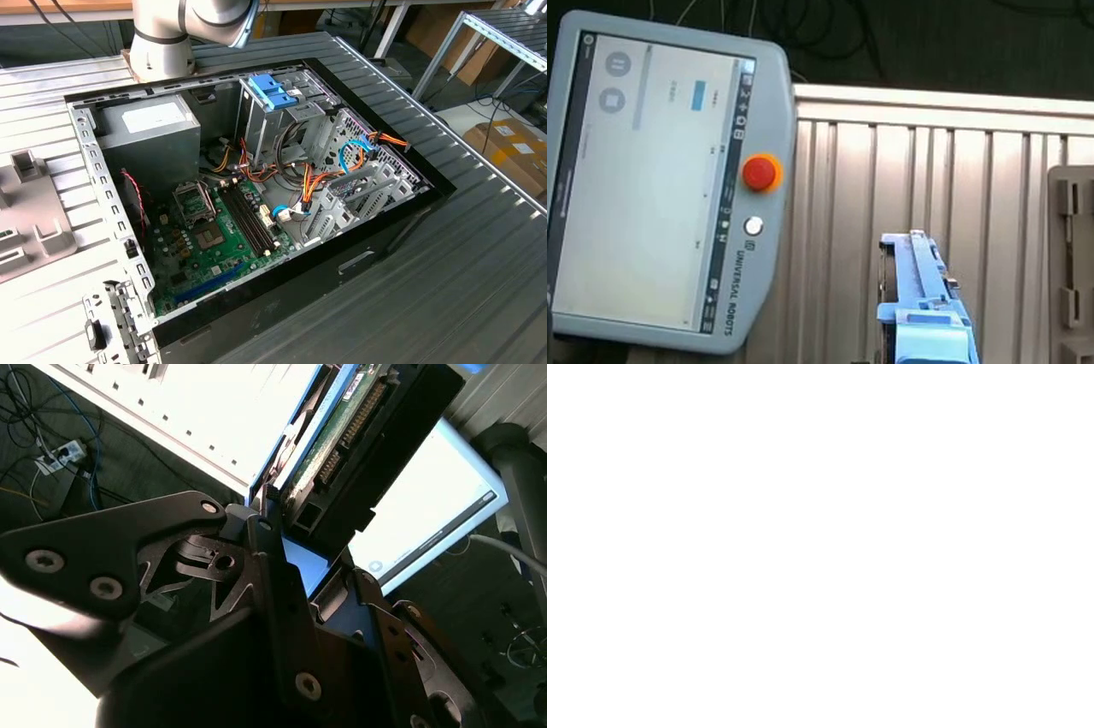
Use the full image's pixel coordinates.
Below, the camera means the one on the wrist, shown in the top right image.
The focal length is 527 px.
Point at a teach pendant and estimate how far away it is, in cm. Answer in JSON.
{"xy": [652, 190], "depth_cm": 48.6}
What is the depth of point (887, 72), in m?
1.370
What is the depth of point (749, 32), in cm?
134.5
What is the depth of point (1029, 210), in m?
0.539
